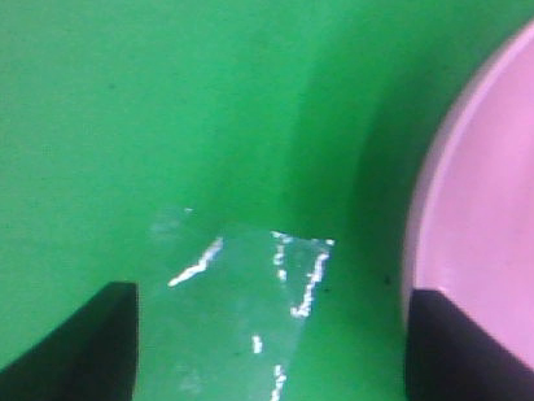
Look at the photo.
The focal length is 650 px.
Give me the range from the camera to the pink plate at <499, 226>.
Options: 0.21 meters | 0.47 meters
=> 0.21 meters
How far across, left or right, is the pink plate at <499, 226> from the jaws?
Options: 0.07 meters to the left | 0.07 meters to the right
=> 0.07 meters to the right
